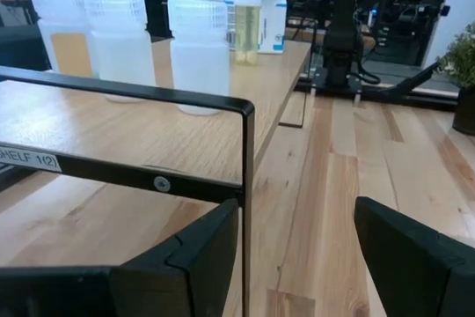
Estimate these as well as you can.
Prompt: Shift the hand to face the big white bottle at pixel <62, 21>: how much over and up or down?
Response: left 14.4cm and up 7.8cm

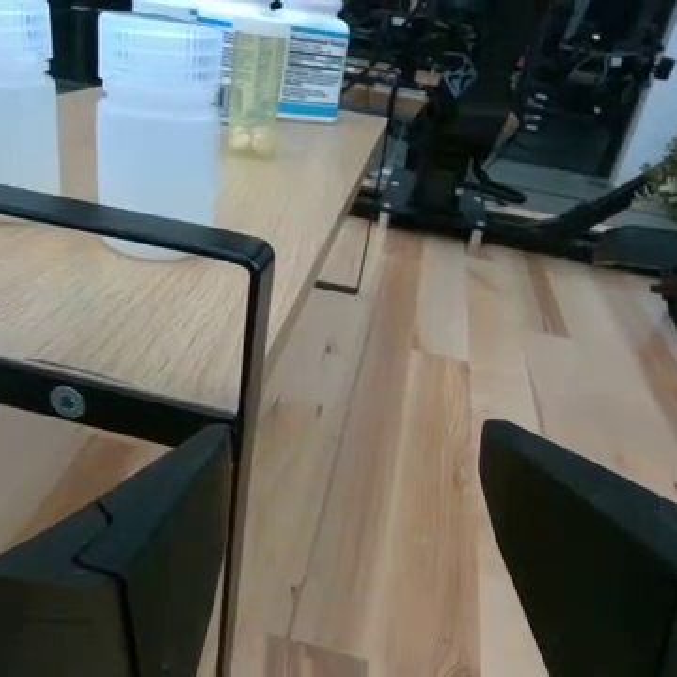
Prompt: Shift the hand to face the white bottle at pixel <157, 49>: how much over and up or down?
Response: left 4.5cm and up 7.2cm

